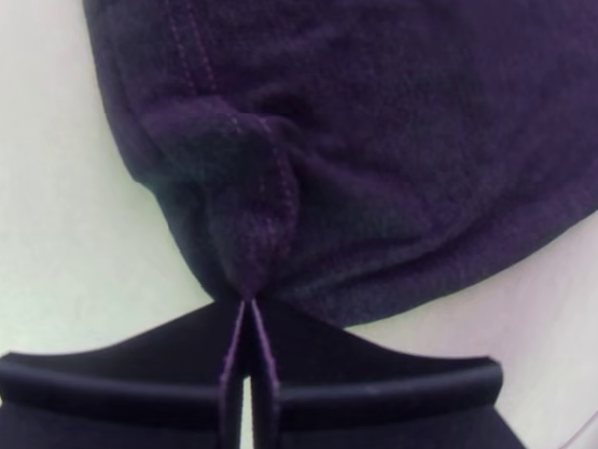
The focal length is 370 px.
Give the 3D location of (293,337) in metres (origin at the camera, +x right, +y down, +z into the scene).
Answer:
(-0.001, 0.021, 0.067)

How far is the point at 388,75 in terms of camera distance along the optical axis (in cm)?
11.9

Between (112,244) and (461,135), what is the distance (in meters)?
0.131

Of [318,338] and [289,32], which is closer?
[318,338]

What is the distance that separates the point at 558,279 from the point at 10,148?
0.840 feet

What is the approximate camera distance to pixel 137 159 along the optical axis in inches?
3.96

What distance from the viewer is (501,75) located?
13.2cm

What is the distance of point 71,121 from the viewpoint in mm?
97

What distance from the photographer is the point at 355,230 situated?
12.3 cm

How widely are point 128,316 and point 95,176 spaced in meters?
0.048

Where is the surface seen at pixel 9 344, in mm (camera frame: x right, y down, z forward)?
(-106, 48, 102)

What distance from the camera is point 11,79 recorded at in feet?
0.288

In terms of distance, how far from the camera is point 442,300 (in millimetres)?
144

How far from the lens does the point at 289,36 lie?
0.108 m

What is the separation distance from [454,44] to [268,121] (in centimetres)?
8.2

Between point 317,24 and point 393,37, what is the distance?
2.9cm

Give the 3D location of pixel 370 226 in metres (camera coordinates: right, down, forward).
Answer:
(0.024, 0.001, 0.124)

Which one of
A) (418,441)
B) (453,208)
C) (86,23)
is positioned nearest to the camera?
(418,441)

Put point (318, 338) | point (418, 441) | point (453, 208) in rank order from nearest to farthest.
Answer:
1. point (418, 441)
2. point (318, 338)
3. point (453, 208)

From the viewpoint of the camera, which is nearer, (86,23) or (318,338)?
(318,338)

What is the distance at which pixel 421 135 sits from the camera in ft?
0.417

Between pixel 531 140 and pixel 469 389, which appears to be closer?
pixel 469 389

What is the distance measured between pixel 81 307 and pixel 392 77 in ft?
0.437
